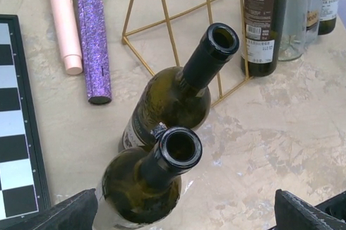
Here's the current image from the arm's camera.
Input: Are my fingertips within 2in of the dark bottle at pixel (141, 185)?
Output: No
